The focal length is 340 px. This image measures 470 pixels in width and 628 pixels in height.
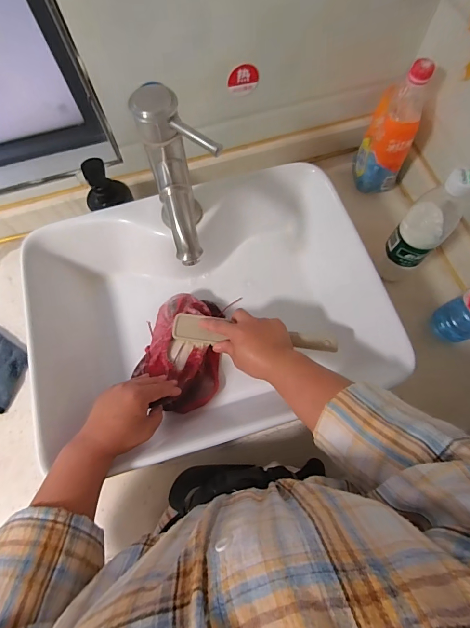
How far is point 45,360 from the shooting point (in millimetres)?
509

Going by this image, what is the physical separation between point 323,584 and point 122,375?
429 mm

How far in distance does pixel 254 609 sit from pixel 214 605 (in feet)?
0.080

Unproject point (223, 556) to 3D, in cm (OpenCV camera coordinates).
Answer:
(-0.7, 15.2, 21.5)

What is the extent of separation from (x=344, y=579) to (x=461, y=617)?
0.168 feet

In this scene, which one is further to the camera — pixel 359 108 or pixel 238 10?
pixel 359 108

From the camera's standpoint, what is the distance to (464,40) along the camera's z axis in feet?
1.574

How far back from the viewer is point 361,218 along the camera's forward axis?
67.3cm

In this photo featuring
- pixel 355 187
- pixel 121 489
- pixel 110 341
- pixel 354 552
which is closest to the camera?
pixel 354 552

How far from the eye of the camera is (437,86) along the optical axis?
1.793ft

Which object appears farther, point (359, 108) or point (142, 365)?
point (359, 108)

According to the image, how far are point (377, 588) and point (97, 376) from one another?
1.512ft

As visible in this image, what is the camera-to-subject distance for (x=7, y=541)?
12.00 inches

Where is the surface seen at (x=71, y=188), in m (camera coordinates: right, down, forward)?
(-0.294, -0.225, 0.618)

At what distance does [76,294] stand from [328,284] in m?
0.396

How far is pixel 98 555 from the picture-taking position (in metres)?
0.333

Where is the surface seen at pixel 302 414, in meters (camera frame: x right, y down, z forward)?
(0.075, 0.112, 0.383)

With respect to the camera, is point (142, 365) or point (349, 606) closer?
point (349, 606)

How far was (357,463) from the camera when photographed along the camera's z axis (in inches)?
12.57

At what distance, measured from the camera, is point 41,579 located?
0.925ft

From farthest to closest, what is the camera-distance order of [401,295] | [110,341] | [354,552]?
[401,295], [110,341], [354,552]

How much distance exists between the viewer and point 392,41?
1.800 ft

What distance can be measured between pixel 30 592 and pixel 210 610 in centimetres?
18.2
